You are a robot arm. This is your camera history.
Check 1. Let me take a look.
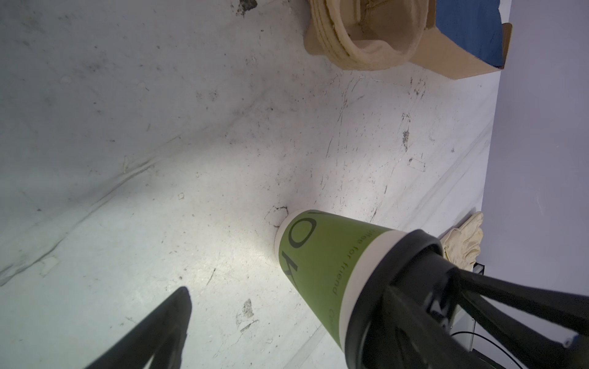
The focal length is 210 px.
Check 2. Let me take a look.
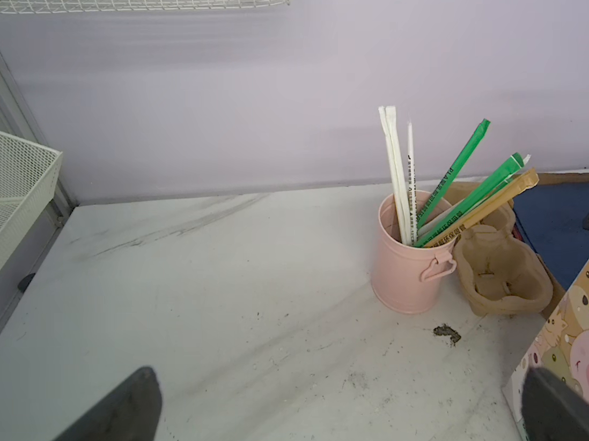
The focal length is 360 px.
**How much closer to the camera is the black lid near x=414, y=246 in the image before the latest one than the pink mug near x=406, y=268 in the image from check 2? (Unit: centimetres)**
29.7 cm.

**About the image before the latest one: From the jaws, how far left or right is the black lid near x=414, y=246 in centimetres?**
6.9 cm right.

